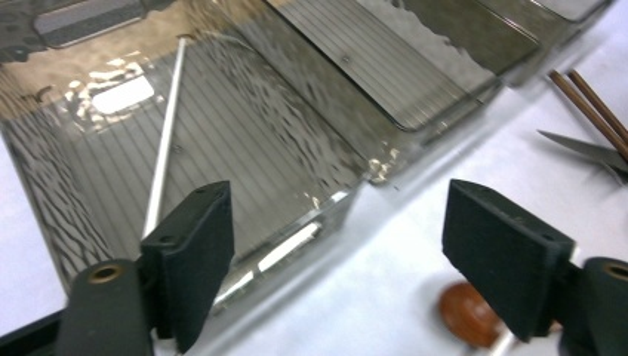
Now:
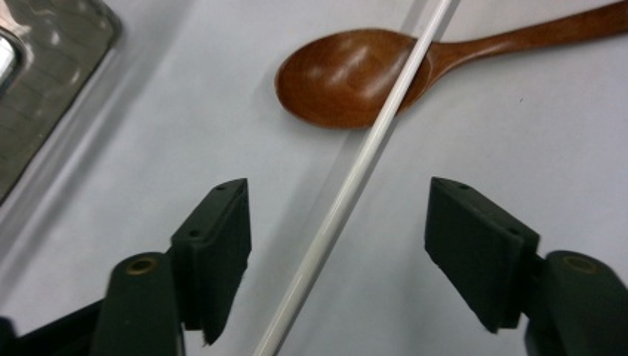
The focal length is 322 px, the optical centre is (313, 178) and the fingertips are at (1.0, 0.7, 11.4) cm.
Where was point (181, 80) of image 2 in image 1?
[368, 266]
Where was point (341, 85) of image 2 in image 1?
[478, 318]
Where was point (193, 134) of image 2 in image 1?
[366, 304]
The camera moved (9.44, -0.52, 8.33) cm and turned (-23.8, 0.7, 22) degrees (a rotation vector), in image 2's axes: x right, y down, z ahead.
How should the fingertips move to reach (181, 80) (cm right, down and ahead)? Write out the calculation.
Match in image 1: (368, 266)
Lens distortion: small
Without the rotation = (368, 266) rotated by (23.8, -0.7, -22) degrees = (366, 107)
Shift in x = 366 − 181 = 185 px
Pixels from centre = 366 − 313 = 53 px
Depth = (focal length × move right − pixels from centre × move ahead) ÷ shift = (322 × 9.44 − 53 × 8.33) ÷ 185 = (3039.68 − 441.49) ÷ 185 = 2598.19 ÷ 185 = 14.0 cm
Right of the camera = (x − centre x) × depth ÷ focal length = (181 − 313) × 14.0 ÷ 322 = -5.7 cm
Down from the camera = (y − centre y) × depth ÷ focal length = (80 − 178) × 14.0 ÷ 322 = -4.3 cm
From the fingertips = (right, down, depth) − fingertips = (-5.7, -4.3, 14.0) − (1.0, 0.7, 11.4) = (-6.7, -5.0, 2.6) cm
Is that point where the fingertips would close? no
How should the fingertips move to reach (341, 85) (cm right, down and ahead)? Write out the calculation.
Match in image 1: (478, 318)
Lens distortion: small
Without the rotation = (478, 318) rotated by (23.8, -0.7, -22) degrees = (479, 113)
Shift in x = 479 − 341 = 138 px
Pixels from centre = 479 − 313 = 166 px
Depth = (focal length × move right − pixels from centre × move ahead) ÷ shift = (322 × 9.44 − 166 × 8.33) ÷ 138 = (3039.68 − 1382.78) ÷ 138 = 1656.9 ÷ 138 = 12.0 cm
Right of the camera = (x − centre x) × depth ÷ focal length = (341 − 313) × 12.0 ÷ 322 = 1.0 cm
Down from the camera = (y − centre y) × depth ÷ focal length = (85 − 178) × 12.0 ÷ 322 = -3.5 cm
From the fingertips = (right, down, depth) − fingertips = (1.0, -3.5, 12.0) − (1.0, 0.7, 11.4) = (0.0, -4.2, 0.6) cm
Is that point where the fingertips would close? no
